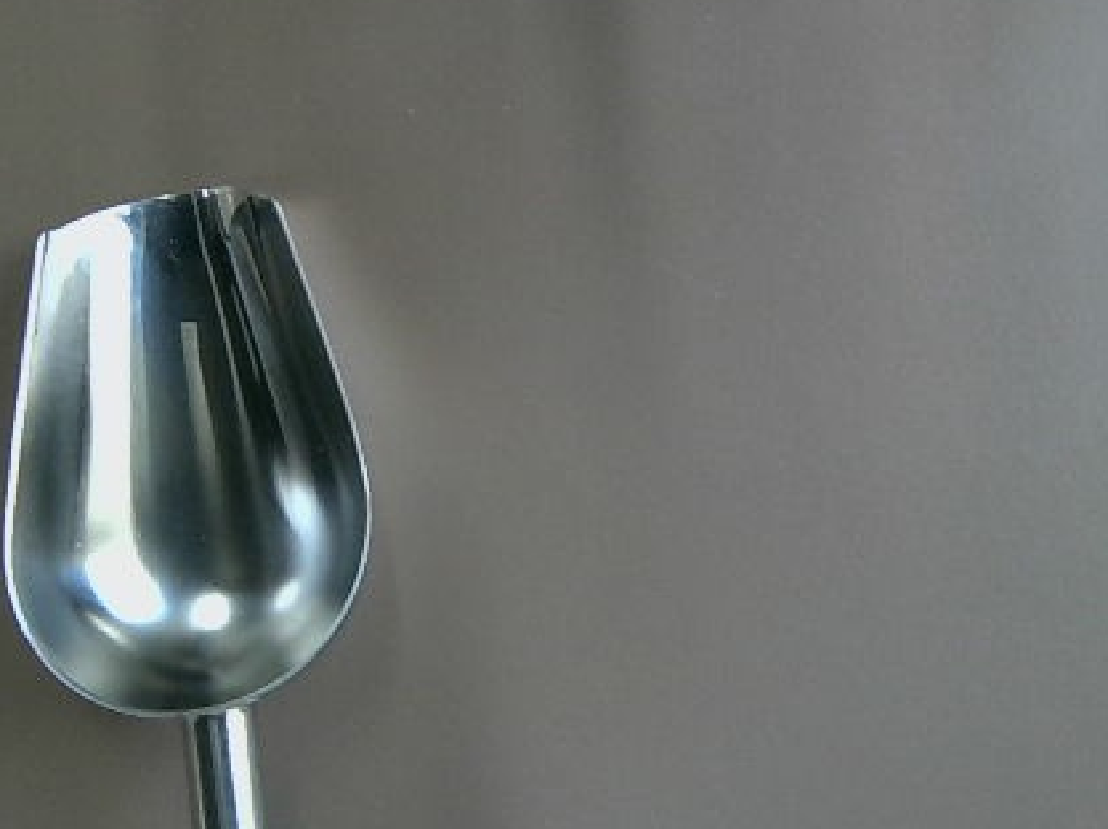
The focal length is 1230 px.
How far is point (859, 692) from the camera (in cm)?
34.4
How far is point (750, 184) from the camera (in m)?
0.350
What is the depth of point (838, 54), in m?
0.349
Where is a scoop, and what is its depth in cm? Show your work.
Position in the image: (189, 492)
Edges: (14, 605), (349, 605)
Apparent size = 349 − 14 = 335 px
Real size ≈ 8.6 cm
Depth = focal length × real size / apparent size = 1230 × 8.6 / 335 = 31.6 cm
